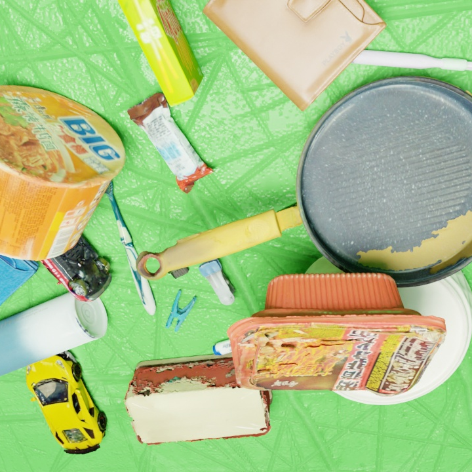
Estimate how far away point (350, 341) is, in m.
0.531
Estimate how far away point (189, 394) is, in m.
0.689
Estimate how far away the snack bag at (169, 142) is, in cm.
60.8
